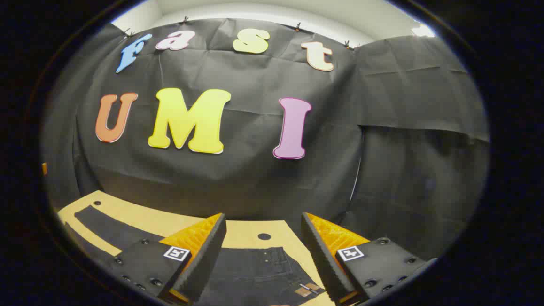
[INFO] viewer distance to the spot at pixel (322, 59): 70.9 cm
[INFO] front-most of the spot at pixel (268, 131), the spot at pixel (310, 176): The spot at pixel (268, 131)
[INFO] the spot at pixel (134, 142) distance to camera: 44.1 cm
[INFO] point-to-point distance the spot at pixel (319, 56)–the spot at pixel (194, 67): 70.4 cm
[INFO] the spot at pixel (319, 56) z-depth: 70.2 cm
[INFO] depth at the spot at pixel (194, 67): 50.7 cm
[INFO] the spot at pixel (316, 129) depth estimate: 73.6 cm
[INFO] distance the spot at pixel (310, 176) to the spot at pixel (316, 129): 27.5 cm
